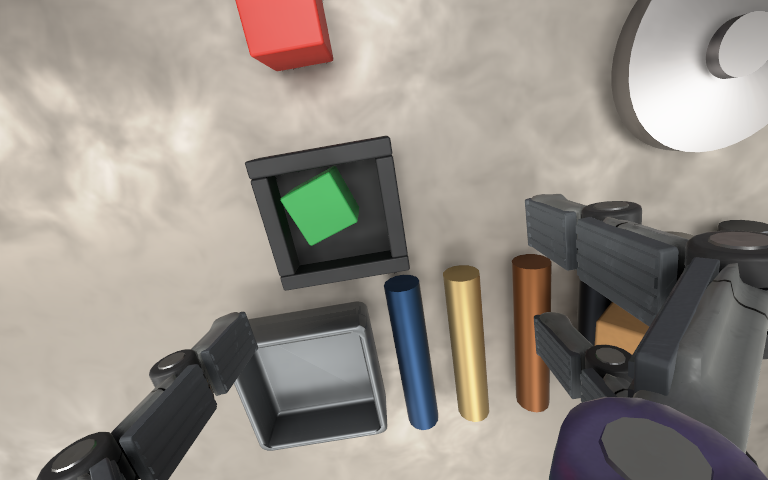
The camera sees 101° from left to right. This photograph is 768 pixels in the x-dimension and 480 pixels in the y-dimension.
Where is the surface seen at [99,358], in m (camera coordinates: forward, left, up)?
(0.354, 0.318, -0.132)

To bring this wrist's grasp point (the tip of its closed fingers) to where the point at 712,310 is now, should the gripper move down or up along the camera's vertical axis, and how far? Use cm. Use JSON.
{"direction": "up", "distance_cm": 2.0}

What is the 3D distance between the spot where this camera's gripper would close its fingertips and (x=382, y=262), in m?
0.146

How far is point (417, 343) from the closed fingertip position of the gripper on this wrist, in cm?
19.5

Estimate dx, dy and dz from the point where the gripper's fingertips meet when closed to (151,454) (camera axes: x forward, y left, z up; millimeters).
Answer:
(-57, 65, -29)

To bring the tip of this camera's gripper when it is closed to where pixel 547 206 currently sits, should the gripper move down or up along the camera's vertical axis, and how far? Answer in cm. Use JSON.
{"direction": "up", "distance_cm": 4.2}

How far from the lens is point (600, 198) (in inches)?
12.34

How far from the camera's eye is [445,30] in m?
0.260

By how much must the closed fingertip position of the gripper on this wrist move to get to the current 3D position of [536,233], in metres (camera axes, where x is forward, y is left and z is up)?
(-0.022, -0.057, 0.032)

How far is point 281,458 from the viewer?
1.365 feet

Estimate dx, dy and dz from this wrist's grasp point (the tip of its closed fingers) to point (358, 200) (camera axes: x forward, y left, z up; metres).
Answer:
(0.149, 0.025, 0.066)

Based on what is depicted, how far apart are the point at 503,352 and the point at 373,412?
6.51 inches

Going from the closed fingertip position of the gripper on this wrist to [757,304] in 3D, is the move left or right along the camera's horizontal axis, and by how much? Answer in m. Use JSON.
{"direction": "right", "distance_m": 0.060}

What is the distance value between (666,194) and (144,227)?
51.3cm

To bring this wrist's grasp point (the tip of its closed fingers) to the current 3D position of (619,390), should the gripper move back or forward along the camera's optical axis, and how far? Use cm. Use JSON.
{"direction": "back", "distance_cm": 4.6}

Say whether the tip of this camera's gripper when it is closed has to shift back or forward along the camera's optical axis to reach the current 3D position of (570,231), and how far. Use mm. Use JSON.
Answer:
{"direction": "back", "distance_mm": 42}

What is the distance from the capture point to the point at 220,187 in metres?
0.296

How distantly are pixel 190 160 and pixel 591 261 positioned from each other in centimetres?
31.6

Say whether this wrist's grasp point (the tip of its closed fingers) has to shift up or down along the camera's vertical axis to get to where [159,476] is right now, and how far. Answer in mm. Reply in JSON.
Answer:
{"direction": "down", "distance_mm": 36}

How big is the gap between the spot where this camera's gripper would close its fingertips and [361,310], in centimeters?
18.4
